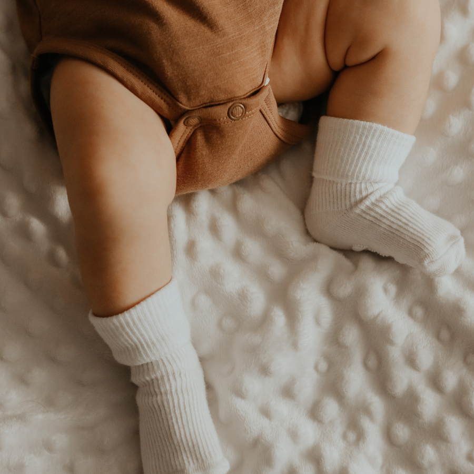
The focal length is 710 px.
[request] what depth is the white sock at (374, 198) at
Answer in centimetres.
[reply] 41.5 cm
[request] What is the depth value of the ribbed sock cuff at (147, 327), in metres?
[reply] 0.381 m
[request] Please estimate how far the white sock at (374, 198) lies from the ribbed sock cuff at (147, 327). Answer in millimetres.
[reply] 151 mm
